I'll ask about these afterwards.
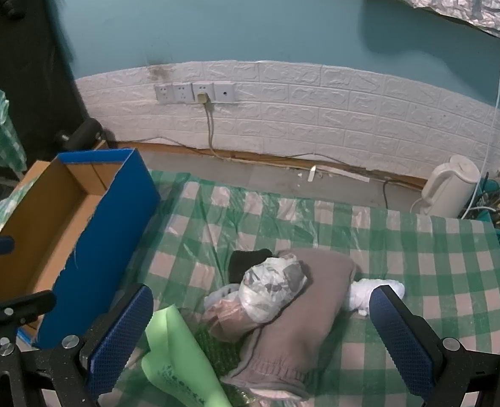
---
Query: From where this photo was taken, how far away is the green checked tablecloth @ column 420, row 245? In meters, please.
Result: About 0.342 m
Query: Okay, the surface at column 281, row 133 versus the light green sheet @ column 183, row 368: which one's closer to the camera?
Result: The light green sheet @ column 183, row 368
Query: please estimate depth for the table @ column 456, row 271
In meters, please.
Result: About 0.304 m
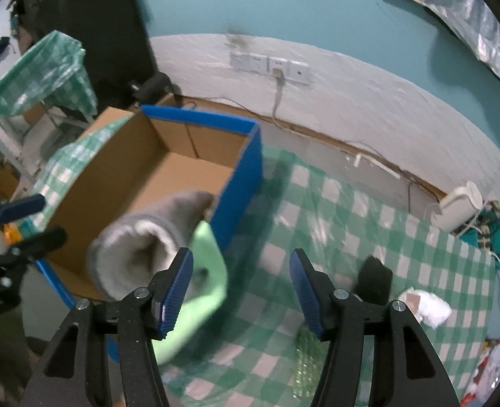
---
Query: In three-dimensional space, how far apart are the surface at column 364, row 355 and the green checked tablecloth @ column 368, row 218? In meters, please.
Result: About 0.214 m
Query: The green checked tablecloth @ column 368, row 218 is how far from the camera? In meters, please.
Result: About 0.294 m
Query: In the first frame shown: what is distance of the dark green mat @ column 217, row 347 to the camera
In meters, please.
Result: About 0.271 m
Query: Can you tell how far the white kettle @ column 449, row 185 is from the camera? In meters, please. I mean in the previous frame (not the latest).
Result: About 0.630 m
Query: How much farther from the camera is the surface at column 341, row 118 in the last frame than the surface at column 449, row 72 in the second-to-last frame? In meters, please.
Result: 0.200 m
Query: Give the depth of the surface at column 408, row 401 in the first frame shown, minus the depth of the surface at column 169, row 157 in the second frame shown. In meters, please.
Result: -0.173 m
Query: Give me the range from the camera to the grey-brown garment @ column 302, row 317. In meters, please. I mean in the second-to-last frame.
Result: About 0.246 m
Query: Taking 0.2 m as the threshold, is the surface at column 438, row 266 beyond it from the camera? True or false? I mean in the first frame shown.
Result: True
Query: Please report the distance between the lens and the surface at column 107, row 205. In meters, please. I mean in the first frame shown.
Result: About 0.308 m
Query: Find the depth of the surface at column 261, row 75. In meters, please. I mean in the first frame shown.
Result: About 0.778 m
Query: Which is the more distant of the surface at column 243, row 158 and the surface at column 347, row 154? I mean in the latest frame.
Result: The surface at column 347, row 154
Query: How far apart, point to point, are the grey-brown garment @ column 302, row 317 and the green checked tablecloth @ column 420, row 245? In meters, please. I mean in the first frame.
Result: About 0.240 m
